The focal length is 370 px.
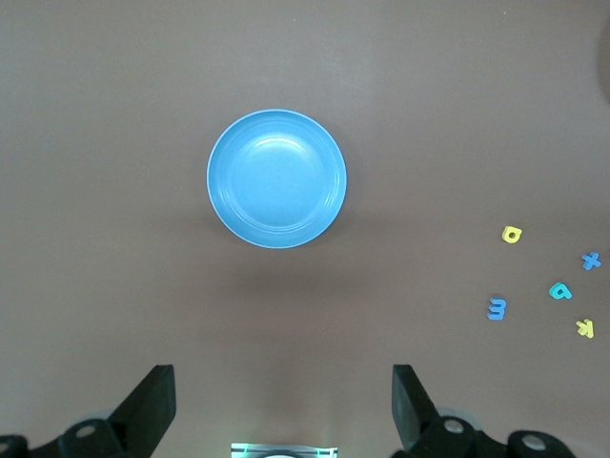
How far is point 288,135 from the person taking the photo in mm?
526

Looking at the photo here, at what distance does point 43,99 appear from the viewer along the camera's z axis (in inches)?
20.20

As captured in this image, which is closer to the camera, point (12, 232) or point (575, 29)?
point (575, 29)

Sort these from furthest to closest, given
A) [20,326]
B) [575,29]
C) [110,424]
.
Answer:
1. [20,326]
2. [575,29]
3. [110,424]

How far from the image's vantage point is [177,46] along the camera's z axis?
501mm

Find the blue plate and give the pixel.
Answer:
(277, 177)

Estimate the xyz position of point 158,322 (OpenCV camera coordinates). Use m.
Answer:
(-0.244, 0.145, 0.602)

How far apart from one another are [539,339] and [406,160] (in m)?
0.392

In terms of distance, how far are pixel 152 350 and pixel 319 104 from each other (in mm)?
478

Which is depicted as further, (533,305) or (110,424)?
(533,305)

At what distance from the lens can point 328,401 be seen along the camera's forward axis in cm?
64.8

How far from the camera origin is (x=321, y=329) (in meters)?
0.612

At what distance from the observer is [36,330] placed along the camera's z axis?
60.0cm

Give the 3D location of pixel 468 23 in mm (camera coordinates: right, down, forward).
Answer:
(220, -288, 502)

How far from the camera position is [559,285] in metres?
0.601

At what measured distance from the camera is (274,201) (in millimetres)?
549

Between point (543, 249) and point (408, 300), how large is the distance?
230 mm

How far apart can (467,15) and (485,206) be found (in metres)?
0.270
